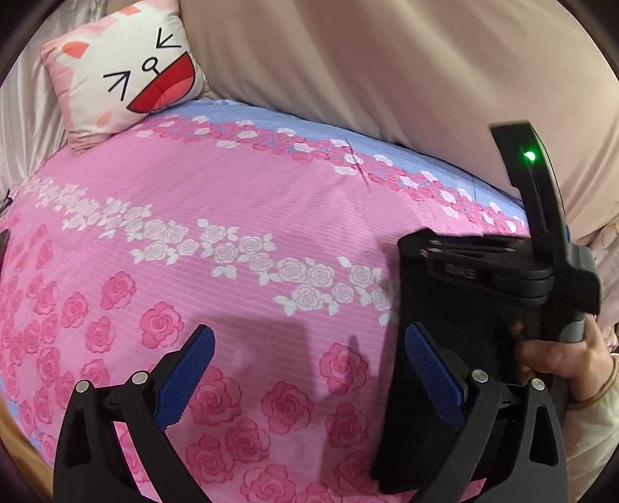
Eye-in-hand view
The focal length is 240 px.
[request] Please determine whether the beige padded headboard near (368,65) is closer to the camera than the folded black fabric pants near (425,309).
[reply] No
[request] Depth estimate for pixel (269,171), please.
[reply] 0.292 metres
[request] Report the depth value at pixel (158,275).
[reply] 0.166 metres
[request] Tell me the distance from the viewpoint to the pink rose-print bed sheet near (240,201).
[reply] 0.243 metres
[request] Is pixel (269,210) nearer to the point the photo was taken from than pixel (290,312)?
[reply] No
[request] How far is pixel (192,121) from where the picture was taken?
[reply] 0.376 metres
